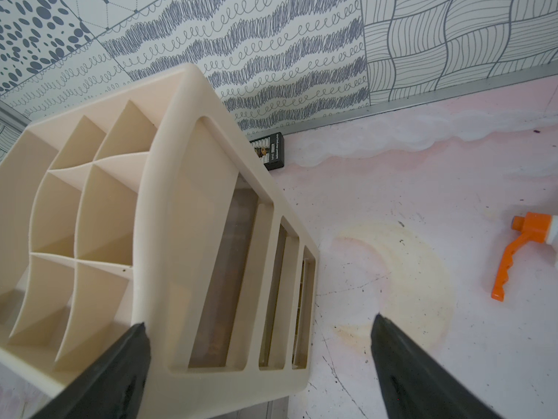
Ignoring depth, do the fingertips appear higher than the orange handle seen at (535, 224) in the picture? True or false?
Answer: False
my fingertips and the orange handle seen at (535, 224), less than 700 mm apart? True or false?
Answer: True
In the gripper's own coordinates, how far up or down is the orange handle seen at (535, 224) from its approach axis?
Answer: 46 mm down
